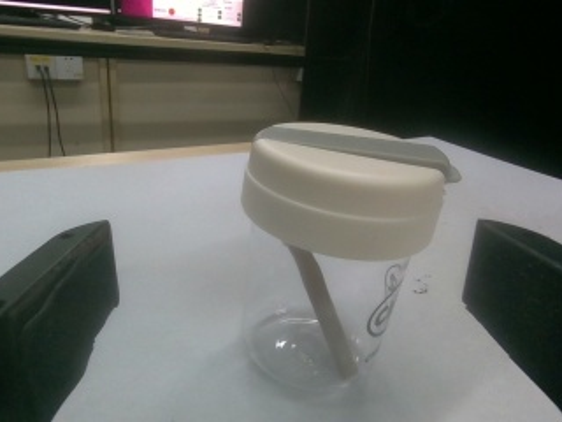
Please report the distance between the lens and the cream lid at (341, 187).
around 13.1 centimeters
please estimate depth for the spot at pixel (327, 394)
around 18.7 centimeters
what depth is the spot at pixel (304, 80) at
around 178.5 centimeters
Which sits further from the lens, the spot at pixel (346, 338) or the spot at pixel (79, 44)?
the spot at pixel (79, 44)
